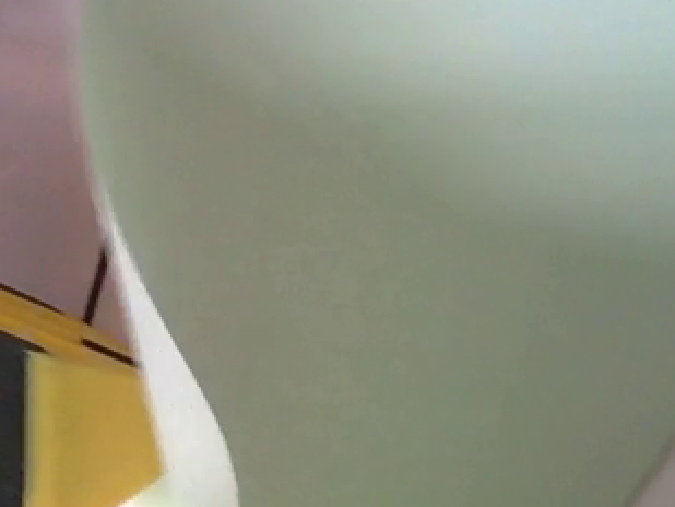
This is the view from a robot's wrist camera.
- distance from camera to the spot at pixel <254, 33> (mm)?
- 171 millimetres
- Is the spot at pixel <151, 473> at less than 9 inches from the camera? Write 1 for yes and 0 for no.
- 1
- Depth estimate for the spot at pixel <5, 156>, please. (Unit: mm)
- 221 millimetres
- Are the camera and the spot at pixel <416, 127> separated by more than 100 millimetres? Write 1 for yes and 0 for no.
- 1
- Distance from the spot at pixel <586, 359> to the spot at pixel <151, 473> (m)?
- 0.077 metres
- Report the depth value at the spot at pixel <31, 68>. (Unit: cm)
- 21.9 centimetres
